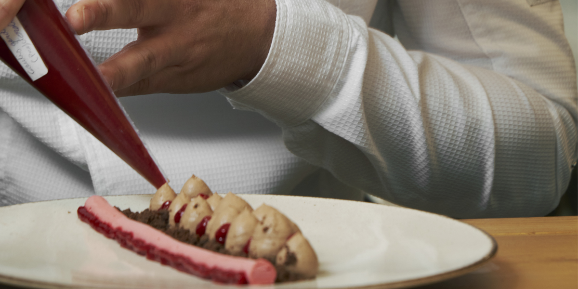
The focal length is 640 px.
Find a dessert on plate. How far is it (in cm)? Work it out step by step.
Pixel: (209, 236)
Opposite edges: (79, 208), (317, 258)
Size in the image = sqrt((317 - 79)^2 + (258 - 208)^2) = 243 px
True size ≈ 13.4 cm
Depth = focal length * true size / size in the image = 640 * 13.4 / 243 = 35.3 cm
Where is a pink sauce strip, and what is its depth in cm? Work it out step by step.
Pixel: (173, 247)
Opposite edges: (77, 211), (271, 282)
Size in the image = sqrt((271 - 77)^2 + (282 - 211)^2) = 207 px
True size ≈ 11.3 cm
Depth = focal length * true size / size in the image = 640 * 11.3 / 207 = 34.9 cm
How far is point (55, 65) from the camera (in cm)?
38.6
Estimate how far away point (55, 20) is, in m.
0.39
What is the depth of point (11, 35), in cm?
37.3
